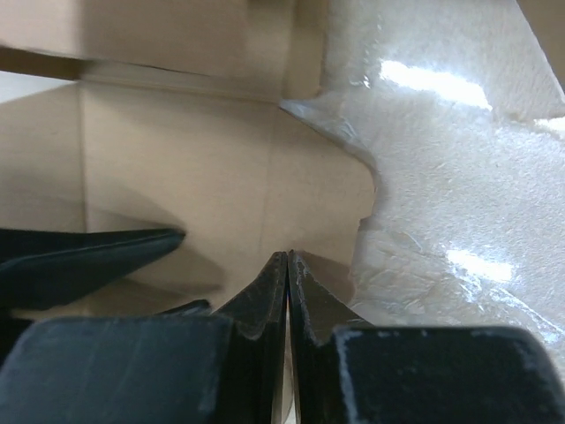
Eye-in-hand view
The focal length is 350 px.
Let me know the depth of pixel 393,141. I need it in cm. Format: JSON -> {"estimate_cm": 13.4}
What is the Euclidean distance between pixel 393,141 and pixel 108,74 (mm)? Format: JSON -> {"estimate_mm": 132}
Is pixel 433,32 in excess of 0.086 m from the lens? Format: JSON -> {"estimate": true}
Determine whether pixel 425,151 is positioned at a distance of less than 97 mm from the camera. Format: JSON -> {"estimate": false}
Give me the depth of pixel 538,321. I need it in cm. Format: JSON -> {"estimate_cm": 13.5}
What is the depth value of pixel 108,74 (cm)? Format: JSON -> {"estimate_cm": 15.9}
